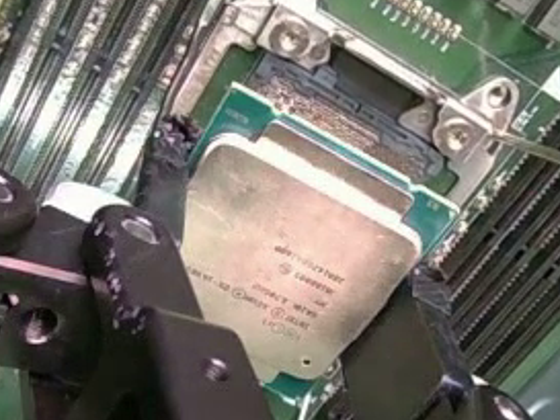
Depth reading at the cpu at <302, 263>?

About 14.5cm

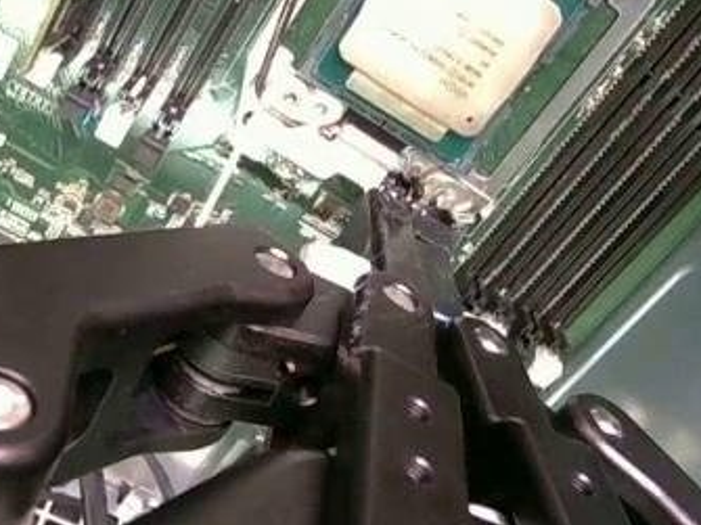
Depth reading at the silvery cpu cover at <296, 113>?

About 21.1cm

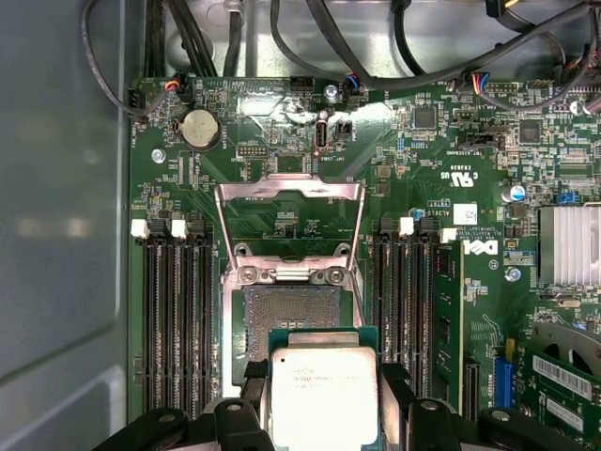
Depth reading at the spot at <146, 263>?

About 20.0cm

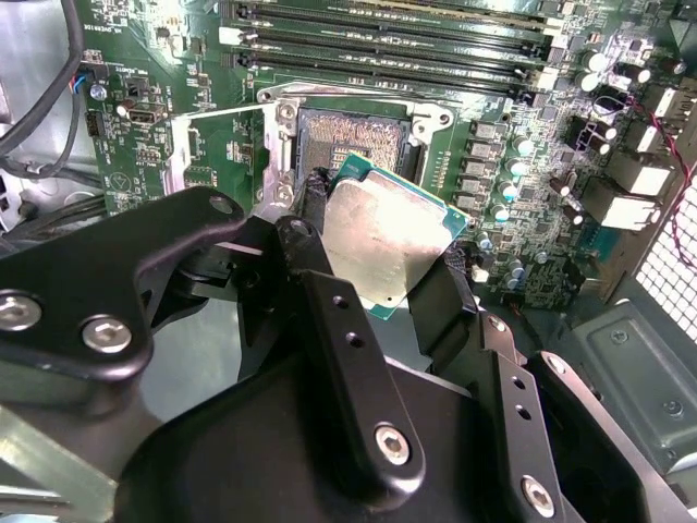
Depth reading at the spot at <491, 321>?

About 12.1cm

